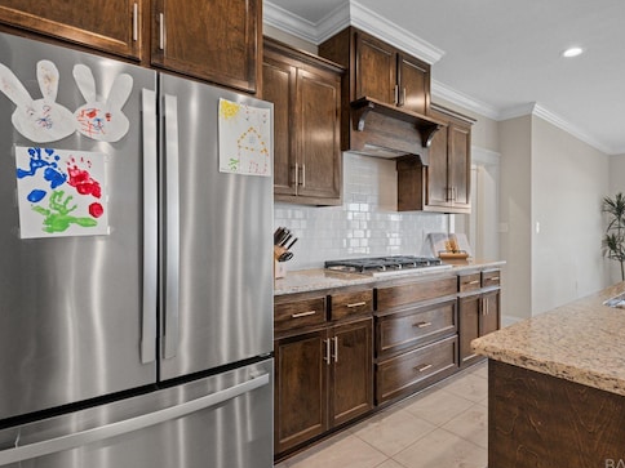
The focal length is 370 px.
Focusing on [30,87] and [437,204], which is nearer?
[30,87]

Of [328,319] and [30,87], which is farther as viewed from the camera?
[328,319]

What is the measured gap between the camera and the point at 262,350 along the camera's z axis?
1.56 m

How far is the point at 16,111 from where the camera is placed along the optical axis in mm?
1108

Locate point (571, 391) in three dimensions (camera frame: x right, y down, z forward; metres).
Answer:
(0.58, 0.35, 0.76)

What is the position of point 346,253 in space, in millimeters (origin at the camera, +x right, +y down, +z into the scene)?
(290, 154, 2945)

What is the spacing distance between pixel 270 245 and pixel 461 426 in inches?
68.0

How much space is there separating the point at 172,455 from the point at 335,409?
1025 mm

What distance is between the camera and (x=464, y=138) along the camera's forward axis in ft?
11.4

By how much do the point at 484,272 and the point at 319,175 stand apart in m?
1.81

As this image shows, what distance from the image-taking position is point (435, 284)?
2.68m

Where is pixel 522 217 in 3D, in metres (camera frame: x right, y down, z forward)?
(2.52, -0.20, 4.15)

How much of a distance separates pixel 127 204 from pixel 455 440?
2102 mm

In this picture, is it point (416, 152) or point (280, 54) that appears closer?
point (280, 54)

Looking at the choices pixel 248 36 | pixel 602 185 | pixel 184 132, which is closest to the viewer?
pixel 184 132

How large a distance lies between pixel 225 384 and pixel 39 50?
123cm

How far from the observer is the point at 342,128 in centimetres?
259

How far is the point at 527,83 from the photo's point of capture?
140 inches

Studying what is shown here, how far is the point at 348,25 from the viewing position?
2.55m

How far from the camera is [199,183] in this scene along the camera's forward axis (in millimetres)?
1389

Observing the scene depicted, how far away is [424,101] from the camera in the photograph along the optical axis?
3.01m

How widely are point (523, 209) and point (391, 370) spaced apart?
290 centimetres

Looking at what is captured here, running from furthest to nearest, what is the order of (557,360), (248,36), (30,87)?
1. (248,36)
2. (30,87)
3. (557,360)
